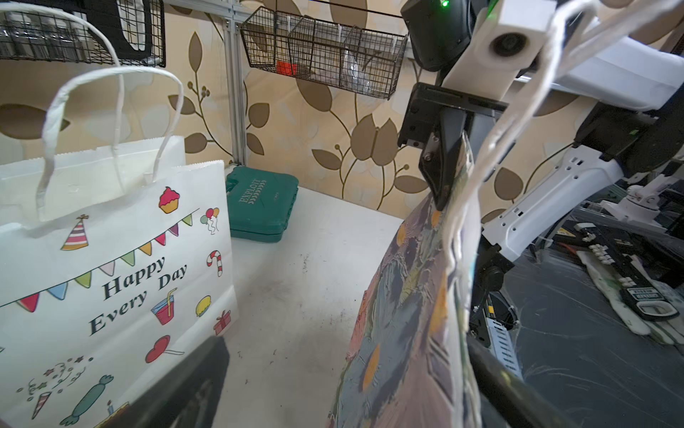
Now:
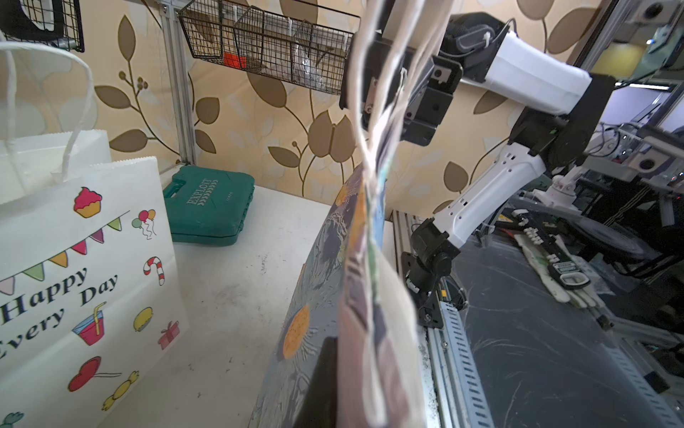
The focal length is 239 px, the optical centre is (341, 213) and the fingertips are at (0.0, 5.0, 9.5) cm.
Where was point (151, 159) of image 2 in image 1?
[219, 163]
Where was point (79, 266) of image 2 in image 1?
[160, 255]
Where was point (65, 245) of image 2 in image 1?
[150, 236]
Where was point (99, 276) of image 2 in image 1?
[173, 265]
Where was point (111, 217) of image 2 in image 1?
[185, 214]
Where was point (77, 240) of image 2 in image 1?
[159, 232]
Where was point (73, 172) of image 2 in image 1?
[160, 174]
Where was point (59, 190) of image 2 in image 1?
[149, 189]
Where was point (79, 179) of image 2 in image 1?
[164, 180]
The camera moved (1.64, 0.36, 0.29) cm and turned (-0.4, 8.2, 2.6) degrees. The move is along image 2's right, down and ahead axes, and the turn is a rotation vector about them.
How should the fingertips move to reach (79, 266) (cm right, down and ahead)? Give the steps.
In image 1: (160, 255)
Lens distortion: small
Without the rotation = (160, 255) rotated by (0.4, -8.2, -2.6) degrees = (102, 269)
Shift in x = 102 - 79 = 23 px
Pixels from centre = 102 - 341 = -239 px
Depth = (focal length × move right - pixels from centre × move ahead) / shift = (239 × 1.64 - (-239) × 0.29) / 23 = (391.96 - (-69.31)) / 23 = 461.27 / 23 = 20.1 cm
Right of the camera ≈ -22.0 cm
Down from the camera ≈ 4.1 cm
From the fingertips = (right, down, depth) - fingertips = (-22.0, 4.1, 20.1) - (0.0, 5.0, 9.5) = (-22.0, -0.9, 10.6) cm
Between the fingers? no
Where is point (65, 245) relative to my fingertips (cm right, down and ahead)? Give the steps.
In image 1: (150, 236)
Lens distortion: small
Without the rotation = (150, 236) rotated by (0.4, -8.2, -2.6) degrees = (88, 248)
Shift in x = 88 - 65 = 23 px
Pixels from centre = 88 - 341 = -253 px
Depth = (focal length × move right - pixels from centre × move ahead) / shift = (239 × 1.64 - (-253) × 0.29) / 23 = (391.96 - (-73.37)) / 23 = 465.33 / 23 = 20.2 cm
Right of the camera ≈ -23.4 cm
Down from the camera ≈ 2.5 cm
From the fingertips = (right, down, depth) - fingertips = (-23.4, 2.5, 20.2) - (0.0, 5.0, 9.5) = (-23.4, -2.5, 10.7) cm
Between the fingers? no
